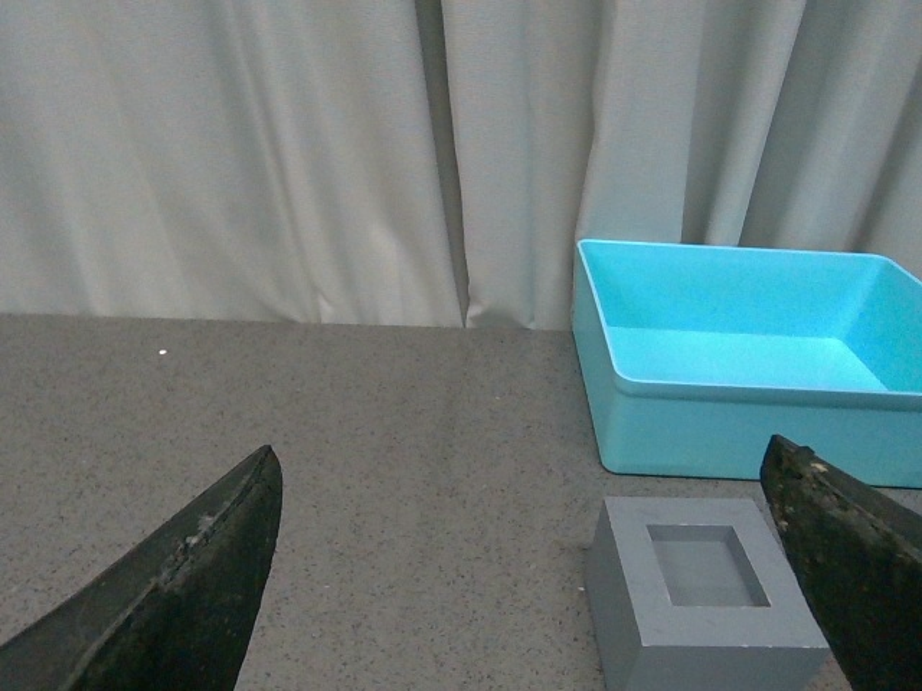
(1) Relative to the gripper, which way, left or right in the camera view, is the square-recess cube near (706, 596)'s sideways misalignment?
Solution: right
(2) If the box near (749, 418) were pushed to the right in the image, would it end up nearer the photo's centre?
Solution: no
